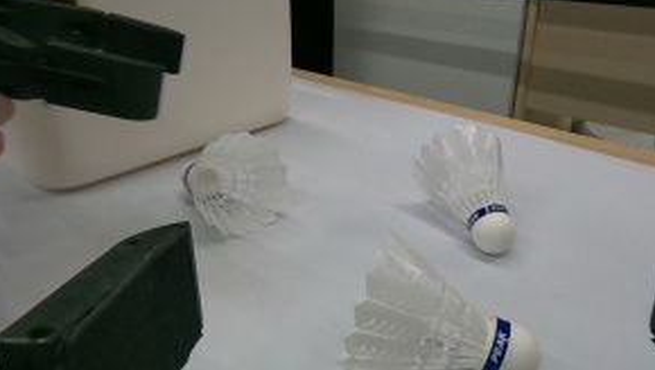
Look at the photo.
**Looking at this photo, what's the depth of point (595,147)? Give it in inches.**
18.5in

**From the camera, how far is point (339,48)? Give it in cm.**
187.2cm

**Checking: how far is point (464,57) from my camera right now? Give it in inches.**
61.1in

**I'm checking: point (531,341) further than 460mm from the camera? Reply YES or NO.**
NO

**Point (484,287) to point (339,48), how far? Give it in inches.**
67.5in

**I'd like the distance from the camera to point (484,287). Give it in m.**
0.253m

